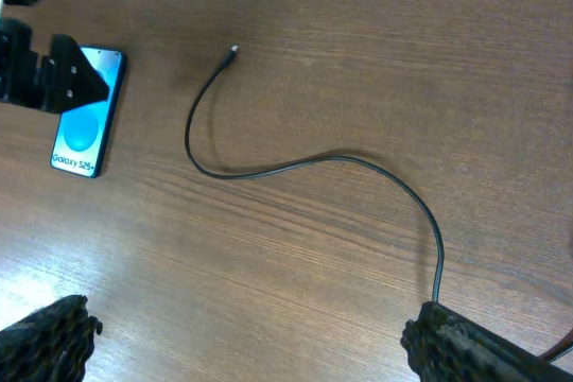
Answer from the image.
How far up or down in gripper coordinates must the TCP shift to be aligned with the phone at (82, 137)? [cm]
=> 4.6 centimeters down
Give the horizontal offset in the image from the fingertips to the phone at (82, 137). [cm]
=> 21.6 centimeters left
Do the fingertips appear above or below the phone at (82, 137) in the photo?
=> below
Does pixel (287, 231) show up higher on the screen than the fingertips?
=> yes
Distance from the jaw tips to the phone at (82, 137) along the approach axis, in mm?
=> 340 millimeters
